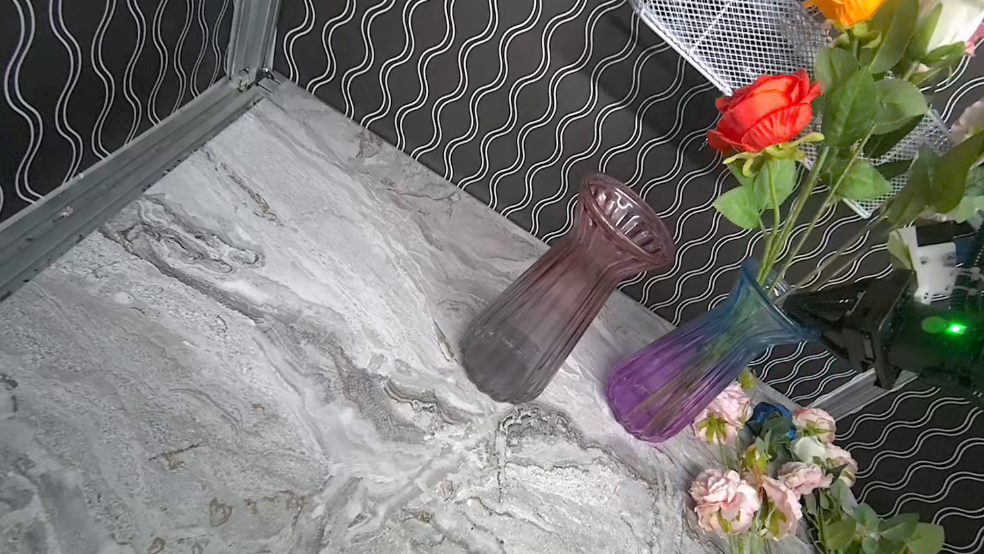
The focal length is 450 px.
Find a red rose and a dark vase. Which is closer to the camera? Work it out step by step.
Red rose: at (768, 111), depth ≈ 36.8 cm
Dark vase: at (521, 338), depth ≈ 42.8 cm
Depths: 36.8 < 42.8
Answer: red rose
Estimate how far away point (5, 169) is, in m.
0.335
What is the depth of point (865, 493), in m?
0.860
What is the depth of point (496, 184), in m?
0.723
